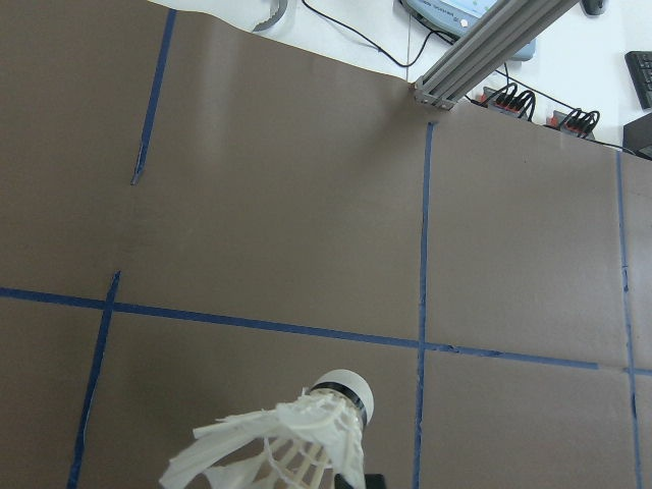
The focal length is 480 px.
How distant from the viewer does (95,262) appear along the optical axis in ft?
1.777

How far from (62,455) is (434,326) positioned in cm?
46.9

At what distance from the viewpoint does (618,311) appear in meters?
0.785

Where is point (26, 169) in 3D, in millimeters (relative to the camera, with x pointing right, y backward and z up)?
(-336, -538, 94)

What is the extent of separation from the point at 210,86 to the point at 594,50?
912 millimetres

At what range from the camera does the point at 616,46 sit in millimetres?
1109

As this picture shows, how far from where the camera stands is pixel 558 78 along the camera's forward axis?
1.018 m

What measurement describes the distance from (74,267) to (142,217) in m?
0.092

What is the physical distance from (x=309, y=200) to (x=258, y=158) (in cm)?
8.7

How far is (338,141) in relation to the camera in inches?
26.77

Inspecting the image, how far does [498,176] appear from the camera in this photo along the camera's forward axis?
2.500 feet

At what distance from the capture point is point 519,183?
772mm

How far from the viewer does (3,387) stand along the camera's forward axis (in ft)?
1.599

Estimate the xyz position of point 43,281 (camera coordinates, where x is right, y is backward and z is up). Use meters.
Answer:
(-0.307, -0.520, -0.031)

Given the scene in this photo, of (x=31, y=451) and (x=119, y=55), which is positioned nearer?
(x=31, y=451)

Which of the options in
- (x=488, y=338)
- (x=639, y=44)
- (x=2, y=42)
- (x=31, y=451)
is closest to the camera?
(x=31, y=451)

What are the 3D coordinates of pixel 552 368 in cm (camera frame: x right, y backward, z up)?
(34.0, -71.7, -17.3)

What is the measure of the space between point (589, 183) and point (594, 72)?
39.5 centimetres

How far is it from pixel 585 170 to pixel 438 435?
52.5cm

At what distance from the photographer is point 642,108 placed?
1.089 meters

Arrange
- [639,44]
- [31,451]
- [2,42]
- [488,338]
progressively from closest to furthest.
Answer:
[31,451], [2,42], [488,338], [639,44]

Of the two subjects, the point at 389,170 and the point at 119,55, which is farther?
the point at 389,170

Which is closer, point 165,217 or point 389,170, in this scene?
point 165,217
